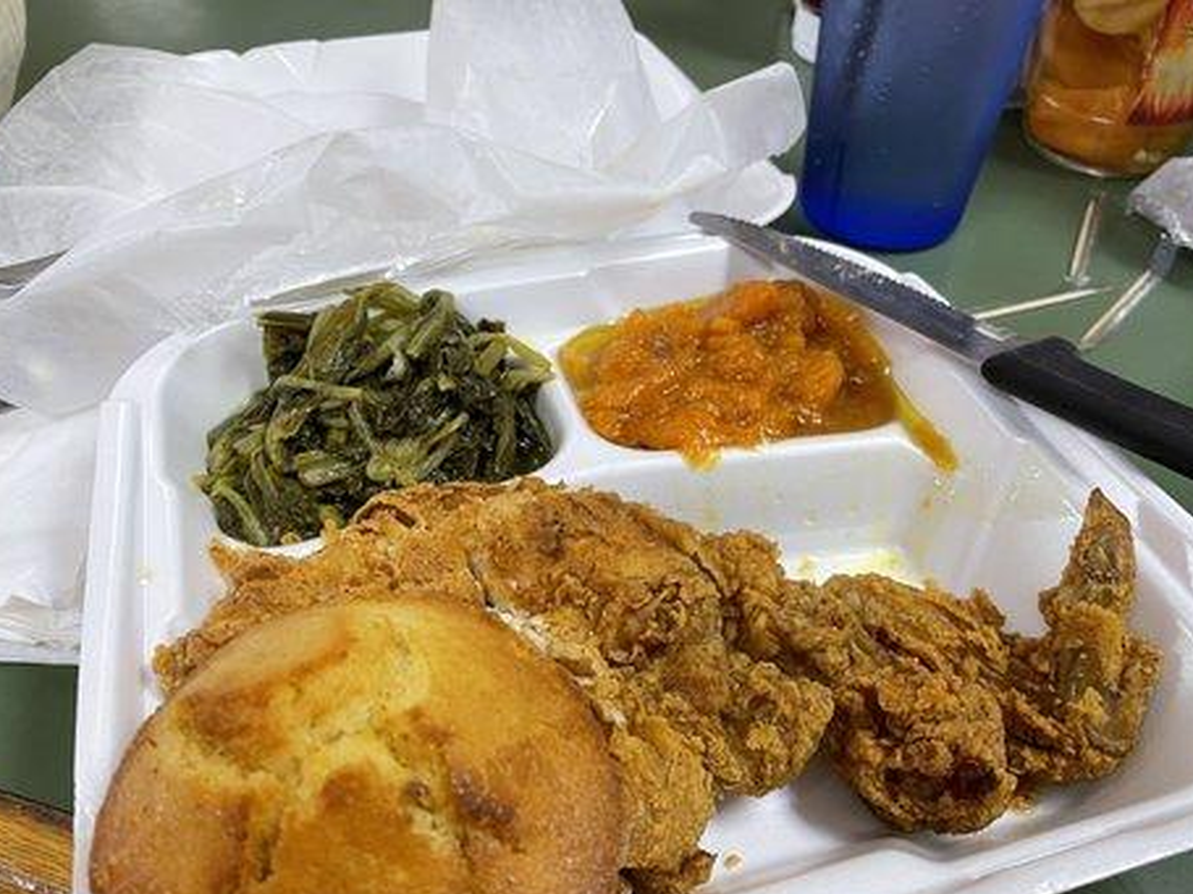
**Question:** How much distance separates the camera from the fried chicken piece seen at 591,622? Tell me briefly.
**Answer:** Maybe 327 mm.

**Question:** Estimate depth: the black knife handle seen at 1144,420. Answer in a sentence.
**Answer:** Its depth is about 340 mm.

